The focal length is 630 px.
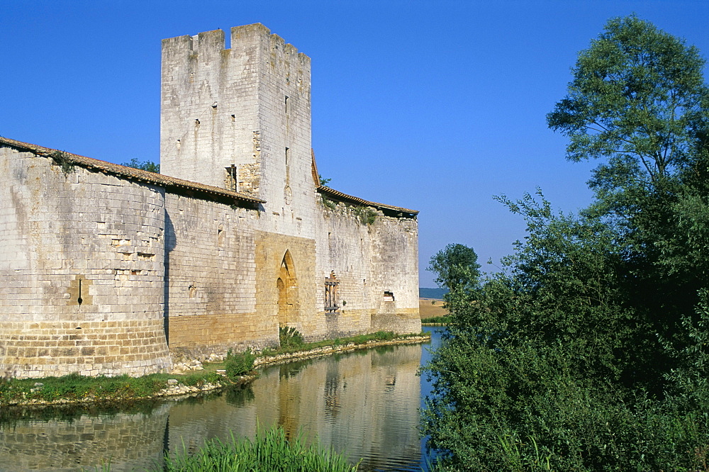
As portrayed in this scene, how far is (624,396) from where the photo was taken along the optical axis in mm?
7645

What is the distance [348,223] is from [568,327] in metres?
21.4

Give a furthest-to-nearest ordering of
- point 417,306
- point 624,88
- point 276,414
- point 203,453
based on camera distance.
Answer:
point 417,306 → point 624,88 → point 276,414 → point 203,453

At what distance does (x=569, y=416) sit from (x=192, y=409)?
25.0ft

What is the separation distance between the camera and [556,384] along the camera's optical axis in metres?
7.47

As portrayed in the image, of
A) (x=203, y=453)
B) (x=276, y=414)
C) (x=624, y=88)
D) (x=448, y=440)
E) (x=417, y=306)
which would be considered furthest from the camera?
(x=417, y=306)

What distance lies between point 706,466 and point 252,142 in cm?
1801

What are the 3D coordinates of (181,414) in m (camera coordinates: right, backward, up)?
(-3.12, -11.43, -3.24)

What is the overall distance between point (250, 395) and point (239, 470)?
7.68 m

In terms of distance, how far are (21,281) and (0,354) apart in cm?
154

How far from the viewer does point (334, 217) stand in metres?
27.9

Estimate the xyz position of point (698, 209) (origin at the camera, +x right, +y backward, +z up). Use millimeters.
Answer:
(3877, -7137, 300)

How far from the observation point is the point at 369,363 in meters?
21.3

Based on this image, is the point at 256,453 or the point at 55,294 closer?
the point at 256,453

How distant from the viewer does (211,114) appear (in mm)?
22359

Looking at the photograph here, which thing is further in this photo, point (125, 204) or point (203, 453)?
point (125, 204)

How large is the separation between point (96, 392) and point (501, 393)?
27.0 feet

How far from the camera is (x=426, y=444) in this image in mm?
9711

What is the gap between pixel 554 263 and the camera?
8.99m

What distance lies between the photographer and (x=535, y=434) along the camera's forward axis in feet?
22.9

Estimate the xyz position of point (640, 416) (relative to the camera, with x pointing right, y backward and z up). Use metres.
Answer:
(3.06, -6.77, -1.93)

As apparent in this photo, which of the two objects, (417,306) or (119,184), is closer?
(119,184)

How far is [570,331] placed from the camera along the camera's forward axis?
823 cm
